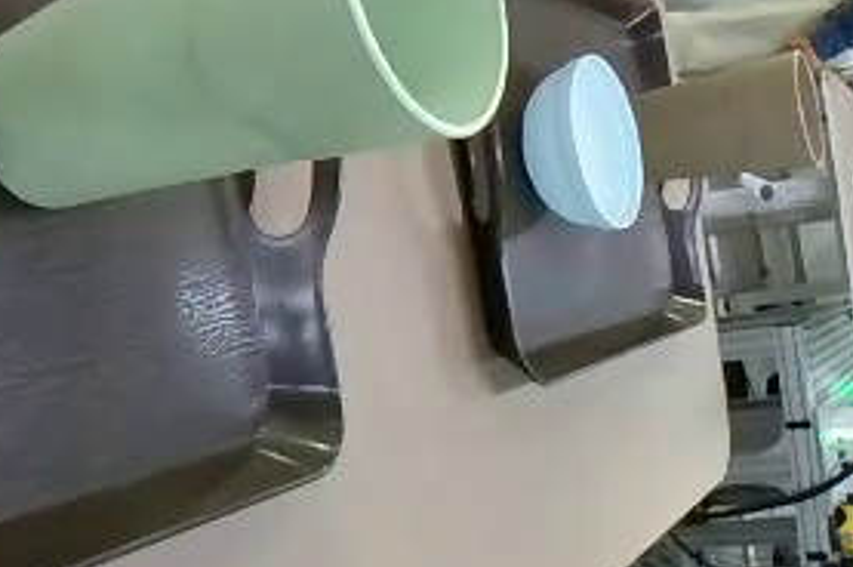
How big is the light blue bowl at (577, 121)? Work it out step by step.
Real size ≈ 11.3 cm
Edge pixels: (567, 65), (594, 227)
Size in the image = √((594 - 567)² + (227 - 65)²) = 164 px
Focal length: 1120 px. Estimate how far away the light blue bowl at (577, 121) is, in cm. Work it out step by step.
Distance from the camera = focal length × real size / size in the image = 1120 × 11.3 / 164 = 77.2 cm
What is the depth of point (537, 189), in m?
0.762
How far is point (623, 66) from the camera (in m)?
0.891
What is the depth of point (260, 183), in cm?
52.2
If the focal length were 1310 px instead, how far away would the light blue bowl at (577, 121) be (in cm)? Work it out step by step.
Distance from the camera = focal length × real size / size in the image = 1310 × 11.3 / 164 = 90.3 cm
